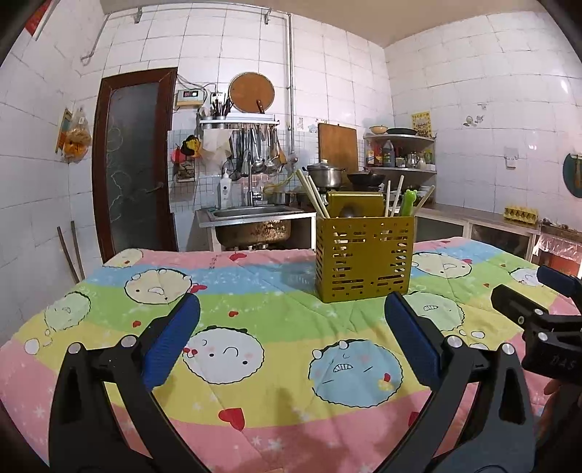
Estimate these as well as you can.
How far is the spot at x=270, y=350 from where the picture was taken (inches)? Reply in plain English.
The camera sees the spot at x=270, y=350 at a depth of 8.9 inches.
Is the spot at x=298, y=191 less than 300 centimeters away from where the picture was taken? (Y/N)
Y.
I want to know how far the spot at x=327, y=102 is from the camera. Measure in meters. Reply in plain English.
The estimated depth of the spot at x=327, y=102 from the camera is 1.779 meters.
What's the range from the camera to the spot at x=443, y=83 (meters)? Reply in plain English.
The depth of the spot at x=443, y=83 is 1.464 meters.
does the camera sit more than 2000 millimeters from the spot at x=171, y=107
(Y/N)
N.
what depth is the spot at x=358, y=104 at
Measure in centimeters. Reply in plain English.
Looking through the camera, the spot at x=358, y=104 is about 192.3 centimeters away.
